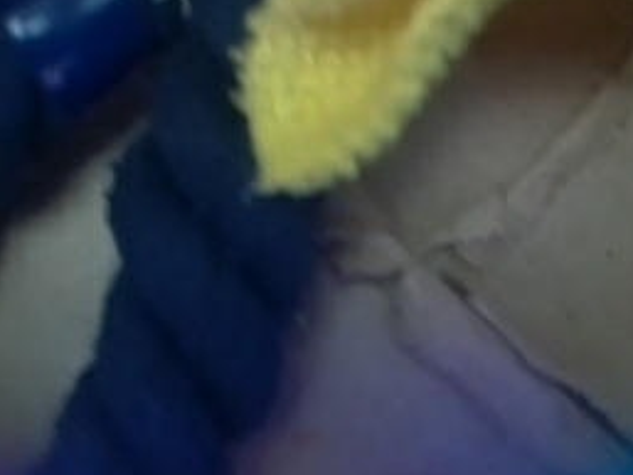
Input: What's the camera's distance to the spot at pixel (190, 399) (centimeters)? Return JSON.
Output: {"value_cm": 7.8}
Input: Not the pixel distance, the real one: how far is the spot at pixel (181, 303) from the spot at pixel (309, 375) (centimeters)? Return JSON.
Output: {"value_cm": 2.3}
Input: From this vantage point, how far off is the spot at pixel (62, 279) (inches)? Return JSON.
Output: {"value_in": 3.6}
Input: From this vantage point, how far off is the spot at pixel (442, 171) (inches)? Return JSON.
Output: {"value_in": 3.7}
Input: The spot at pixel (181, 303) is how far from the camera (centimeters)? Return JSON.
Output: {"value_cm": 7.6}
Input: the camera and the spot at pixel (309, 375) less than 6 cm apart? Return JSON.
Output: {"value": false}
